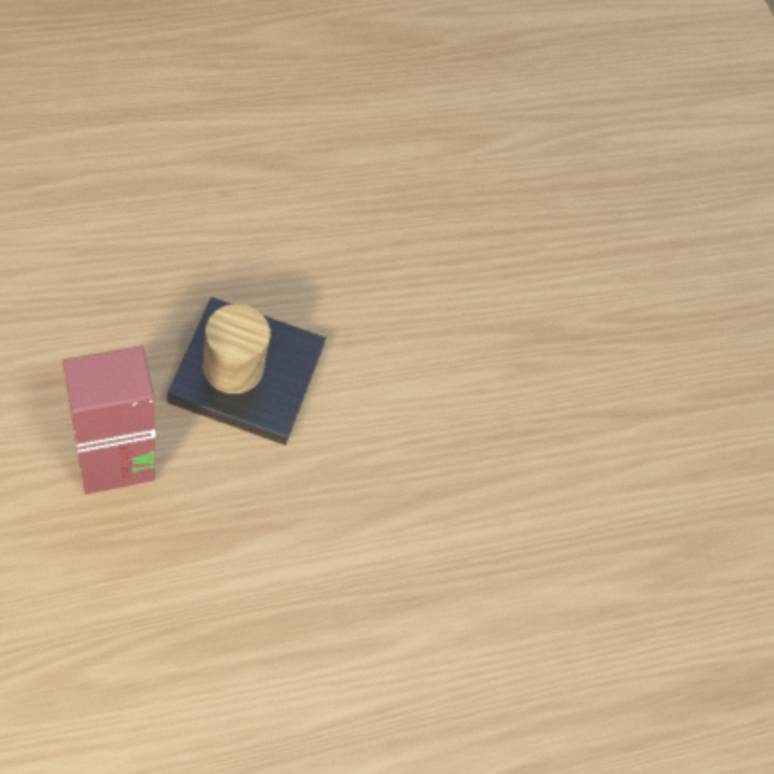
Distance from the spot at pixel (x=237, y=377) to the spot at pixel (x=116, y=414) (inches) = 3.4
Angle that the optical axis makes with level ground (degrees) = 62
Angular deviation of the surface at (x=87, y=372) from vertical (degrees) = 90
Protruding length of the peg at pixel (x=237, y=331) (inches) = 1.4
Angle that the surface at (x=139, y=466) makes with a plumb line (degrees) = 0
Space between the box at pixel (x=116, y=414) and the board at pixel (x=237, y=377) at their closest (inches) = 0.8
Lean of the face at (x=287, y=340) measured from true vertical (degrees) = 90
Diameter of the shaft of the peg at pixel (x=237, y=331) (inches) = 1.1
